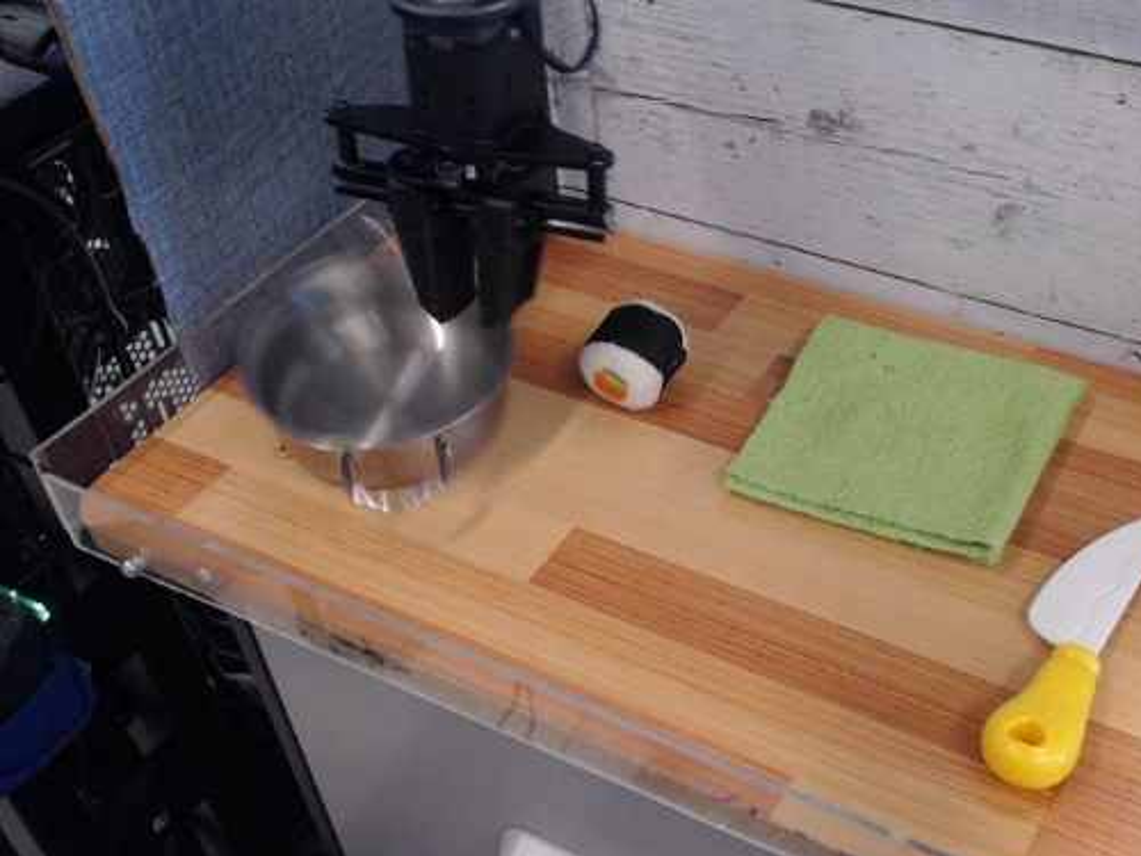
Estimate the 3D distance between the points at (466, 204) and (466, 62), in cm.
5.2
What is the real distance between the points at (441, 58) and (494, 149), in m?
0.032
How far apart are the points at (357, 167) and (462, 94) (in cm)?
5.9
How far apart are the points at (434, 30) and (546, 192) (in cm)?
6.3
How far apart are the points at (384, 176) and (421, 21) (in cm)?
6.9
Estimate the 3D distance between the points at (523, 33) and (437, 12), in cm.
4.1
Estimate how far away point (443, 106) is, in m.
0.444
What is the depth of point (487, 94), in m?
0.438
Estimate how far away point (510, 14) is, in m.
0.427
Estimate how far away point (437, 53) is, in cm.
43.3
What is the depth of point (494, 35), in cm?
43.2
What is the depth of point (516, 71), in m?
0.453
